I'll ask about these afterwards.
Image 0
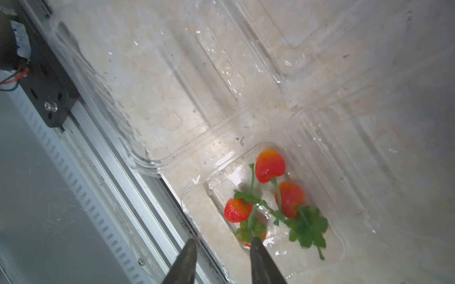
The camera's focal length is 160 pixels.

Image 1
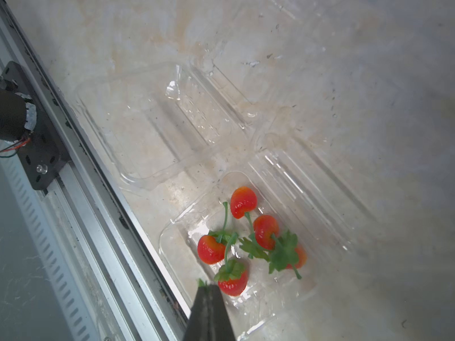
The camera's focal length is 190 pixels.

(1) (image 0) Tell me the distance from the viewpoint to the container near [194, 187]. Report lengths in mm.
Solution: 168
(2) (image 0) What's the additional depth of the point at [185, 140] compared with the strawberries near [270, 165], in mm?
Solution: 39
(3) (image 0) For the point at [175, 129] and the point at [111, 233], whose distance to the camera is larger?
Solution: point at [111, 233]
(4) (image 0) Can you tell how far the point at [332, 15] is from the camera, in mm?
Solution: 105
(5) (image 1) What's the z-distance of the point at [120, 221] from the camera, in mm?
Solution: 205
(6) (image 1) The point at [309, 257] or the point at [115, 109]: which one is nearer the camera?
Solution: point at [309, 257]
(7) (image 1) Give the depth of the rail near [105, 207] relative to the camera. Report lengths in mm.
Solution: 211
